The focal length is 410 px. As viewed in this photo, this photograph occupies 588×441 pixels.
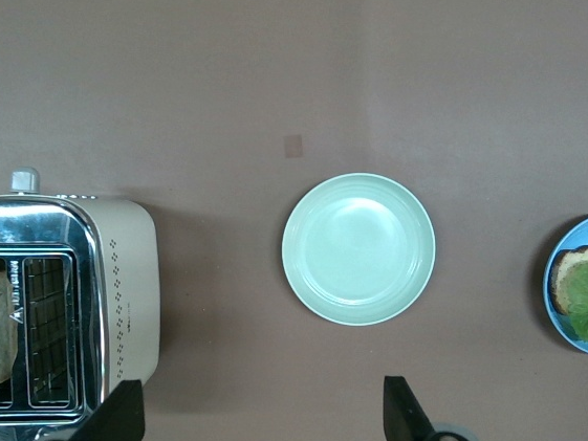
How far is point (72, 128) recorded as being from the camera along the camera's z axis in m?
0.531

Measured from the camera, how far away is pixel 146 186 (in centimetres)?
53.6

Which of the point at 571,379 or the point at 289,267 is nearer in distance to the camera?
the point at 289,267

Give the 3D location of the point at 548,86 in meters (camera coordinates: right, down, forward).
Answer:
(0.340, -0.179, 0.545)

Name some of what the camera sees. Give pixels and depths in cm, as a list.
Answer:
- toaster (121, 282): 40.4 cm

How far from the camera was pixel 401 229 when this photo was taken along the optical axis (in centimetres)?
53.8

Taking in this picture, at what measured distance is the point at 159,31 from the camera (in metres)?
0.529

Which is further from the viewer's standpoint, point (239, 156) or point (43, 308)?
point (239, 156)

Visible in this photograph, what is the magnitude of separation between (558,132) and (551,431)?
0.418 metres

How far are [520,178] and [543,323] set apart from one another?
20.4cm

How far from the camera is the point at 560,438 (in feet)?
1.851

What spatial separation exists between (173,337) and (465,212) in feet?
1.415

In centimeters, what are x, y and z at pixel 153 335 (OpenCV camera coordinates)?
(-17.5, 14.3, 49.8)

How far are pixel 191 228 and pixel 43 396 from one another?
0.816ft

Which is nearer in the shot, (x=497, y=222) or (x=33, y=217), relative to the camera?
(x=33, y=217)

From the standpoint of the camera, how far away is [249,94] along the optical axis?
21.08 inches

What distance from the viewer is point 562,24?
54.3cm

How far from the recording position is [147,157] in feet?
1.755
